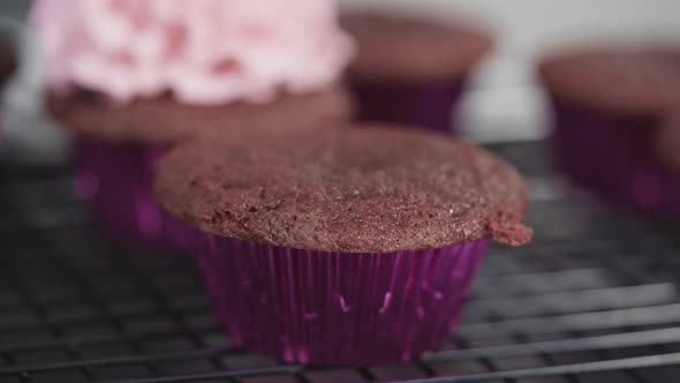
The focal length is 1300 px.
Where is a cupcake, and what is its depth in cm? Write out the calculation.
Pixel: (341, 237)
Edge pixels: (161, 205), (528, 240)
Apparent size = √((528 − 161)² + (240 − 205)²) = 369 px
Actual size ≈ 7.4 cm
Distance = focal length × actual size ÷ apparent size = 1300 × 7.4 ÷ 369 = 26.1 cm
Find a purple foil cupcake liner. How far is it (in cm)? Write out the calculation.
Pixel: (337, 299)
Edge pixels: (212, 297), (463, 303)
Apparent size = √((463 − 212)² + (303 − 297)²) = 251 px
Actual size ≈ 5.1 cm
Distance = focal length × actual size ÷ apparent size = 1300 × 5.1 ÷ 251 = 26.4 cm
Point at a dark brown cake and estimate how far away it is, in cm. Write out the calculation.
Pixel: (342, 189)
Edge pixels: (156, 182), (526, 200)
Apparent size = √((526 − 156)² + (200 − 182)²) = 370 px
Actual size ≈ 7.3 cm
Distance = focal length × actual size ÷ apparent size = 1300 × 7.3 ÷ 370 = 25.6 cm
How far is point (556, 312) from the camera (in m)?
0.299
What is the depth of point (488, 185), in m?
0.263
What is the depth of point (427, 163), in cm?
27.0
